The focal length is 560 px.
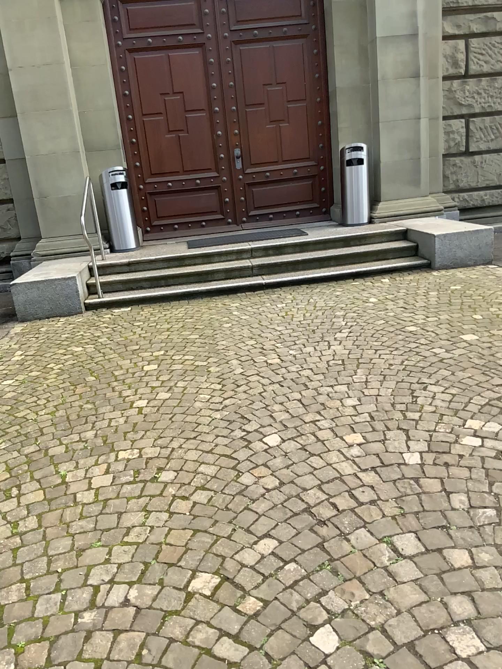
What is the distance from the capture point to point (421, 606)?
1.74 m

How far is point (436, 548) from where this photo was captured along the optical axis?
6.48 ft

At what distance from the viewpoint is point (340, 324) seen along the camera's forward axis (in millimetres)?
4590

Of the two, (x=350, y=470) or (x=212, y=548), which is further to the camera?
(x=350, y=470)

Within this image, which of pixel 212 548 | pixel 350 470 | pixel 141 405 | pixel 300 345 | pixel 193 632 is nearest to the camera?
pixel 193 632

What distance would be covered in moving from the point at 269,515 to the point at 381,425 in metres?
0.89

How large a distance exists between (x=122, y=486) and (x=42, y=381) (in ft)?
5.81

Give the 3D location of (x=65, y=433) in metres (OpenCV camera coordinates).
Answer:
(-1.05, 0.61, 3.17)

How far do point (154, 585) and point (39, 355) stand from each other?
314 cm

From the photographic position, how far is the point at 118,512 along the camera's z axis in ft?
7.83

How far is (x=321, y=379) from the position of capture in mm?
3564

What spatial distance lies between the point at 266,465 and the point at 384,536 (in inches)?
28.2

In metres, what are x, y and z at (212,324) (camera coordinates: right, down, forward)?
(-0.34, -0.03, 4.99)

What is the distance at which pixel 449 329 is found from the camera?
4.13 metres

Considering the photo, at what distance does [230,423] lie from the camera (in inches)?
122

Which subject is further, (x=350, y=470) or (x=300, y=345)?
(x=300, y=345)

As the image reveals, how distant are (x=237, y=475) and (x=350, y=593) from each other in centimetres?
87

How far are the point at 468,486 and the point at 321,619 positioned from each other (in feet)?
3.01

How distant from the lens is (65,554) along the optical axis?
2162 mm

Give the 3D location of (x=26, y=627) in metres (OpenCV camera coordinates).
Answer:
(-0.74, 0.99, 1.83)

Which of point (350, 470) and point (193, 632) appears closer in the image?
point (193, 632)

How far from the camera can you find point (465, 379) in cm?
329

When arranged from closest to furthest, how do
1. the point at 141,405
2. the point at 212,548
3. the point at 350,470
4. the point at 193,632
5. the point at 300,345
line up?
the point at 193,632, the point at 212,548, the point at 350,470, the point at 141,405, the point at 300,345
